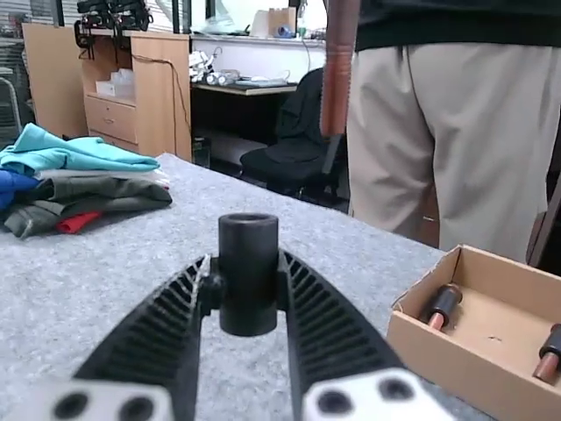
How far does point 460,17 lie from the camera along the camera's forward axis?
21.45 inches

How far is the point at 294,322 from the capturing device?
0.10 meters

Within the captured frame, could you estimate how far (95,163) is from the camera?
48.4 centimetres

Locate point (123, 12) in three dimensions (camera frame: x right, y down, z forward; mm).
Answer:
(-777, -977, 2049)

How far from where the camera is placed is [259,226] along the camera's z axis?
0.403ft

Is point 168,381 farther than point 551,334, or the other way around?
point 551,334

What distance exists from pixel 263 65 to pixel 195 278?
2361 millimetres

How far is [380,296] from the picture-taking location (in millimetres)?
342

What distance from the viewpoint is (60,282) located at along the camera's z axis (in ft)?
1.17

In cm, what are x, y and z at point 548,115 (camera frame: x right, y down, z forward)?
(37.9, -12.3, 55.4)

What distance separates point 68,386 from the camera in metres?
0.07

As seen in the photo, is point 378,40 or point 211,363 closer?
point 211,363

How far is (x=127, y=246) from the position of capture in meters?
0.42

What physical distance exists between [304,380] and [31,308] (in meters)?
0.32

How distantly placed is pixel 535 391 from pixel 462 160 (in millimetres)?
431

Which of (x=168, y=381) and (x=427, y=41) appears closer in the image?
(x=168, y=381)

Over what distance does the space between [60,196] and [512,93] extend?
23.10 inches

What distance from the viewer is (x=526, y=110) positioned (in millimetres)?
547

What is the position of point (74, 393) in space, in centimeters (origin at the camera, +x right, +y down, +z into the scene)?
(-3.6, 3.4, 7.2)

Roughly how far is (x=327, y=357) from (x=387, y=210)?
0.67 meters

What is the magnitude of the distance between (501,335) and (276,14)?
88.02 inches

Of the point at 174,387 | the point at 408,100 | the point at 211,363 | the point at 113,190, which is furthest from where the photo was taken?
the point at 408,100

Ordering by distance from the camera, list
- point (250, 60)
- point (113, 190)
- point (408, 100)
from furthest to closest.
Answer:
1. point (250, 60)
2. point (408, 100)
3. point (113, 190)
